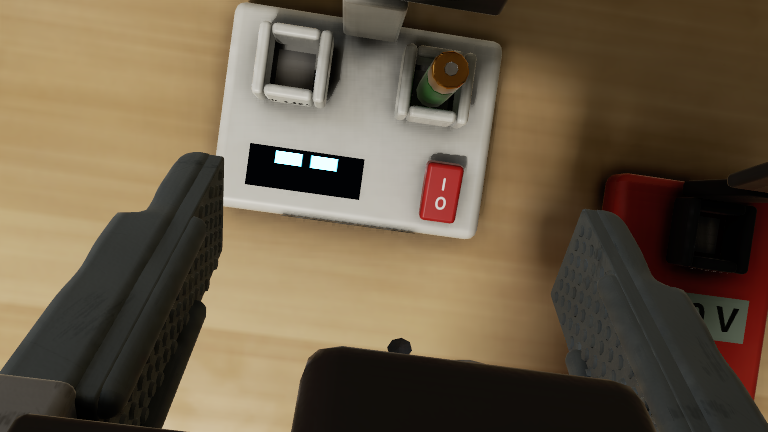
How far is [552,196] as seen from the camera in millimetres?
297

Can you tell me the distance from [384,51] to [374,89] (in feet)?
0.056

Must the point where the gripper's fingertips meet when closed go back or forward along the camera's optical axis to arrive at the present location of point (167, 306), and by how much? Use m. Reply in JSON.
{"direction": "back", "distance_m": 0.054}

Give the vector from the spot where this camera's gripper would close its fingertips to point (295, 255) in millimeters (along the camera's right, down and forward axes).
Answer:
(-45, 15, 132)

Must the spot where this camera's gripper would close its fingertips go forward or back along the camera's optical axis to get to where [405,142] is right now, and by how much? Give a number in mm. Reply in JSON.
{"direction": "forward", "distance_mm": 115}

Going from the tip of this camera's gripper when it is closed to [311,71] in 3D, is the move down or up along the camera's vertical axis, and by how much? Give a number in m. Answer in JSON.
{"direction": "up", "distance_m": 0.066}

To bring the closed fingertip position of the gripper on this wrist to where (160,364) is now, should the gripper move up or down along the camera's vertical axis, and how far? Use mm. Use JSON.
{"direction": "down", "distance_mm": 24}

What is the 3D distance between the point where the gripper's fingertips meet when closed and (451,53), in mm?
93

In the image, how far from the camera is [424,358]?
56mm

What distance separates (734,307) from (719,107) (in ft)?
0.315

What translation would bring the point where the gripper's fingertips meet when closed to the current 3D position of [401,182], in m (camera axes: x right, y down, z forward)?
(0.004, -0.018, 0.116)

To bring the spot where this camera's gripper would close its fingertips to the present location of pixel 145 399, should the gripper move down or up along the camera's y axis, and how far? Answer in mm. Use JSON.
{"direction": "down", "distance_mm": 28}

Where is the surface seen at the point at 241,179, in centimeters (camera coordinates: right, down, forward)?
(-6.2, -1.6, 27.0)

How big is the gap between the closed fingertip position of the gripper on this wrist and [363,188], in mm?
117

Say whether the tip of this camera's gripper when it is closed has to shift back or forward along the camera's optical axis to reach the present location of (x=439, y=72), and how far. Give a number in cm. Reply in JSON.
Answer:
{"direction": "forward", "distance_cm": 6.6}

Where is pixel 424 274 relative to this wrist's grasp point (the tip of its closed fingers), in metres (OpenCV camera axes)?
(0.016, 0.024, 0.136)

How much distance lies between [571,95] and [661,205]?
0.215 feet

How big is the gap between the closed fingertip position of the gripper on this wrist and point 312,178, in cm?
12.0

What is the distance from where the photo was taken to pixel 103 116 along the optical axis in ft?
0.927

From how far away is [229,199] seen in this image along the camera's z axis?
27.0 cm
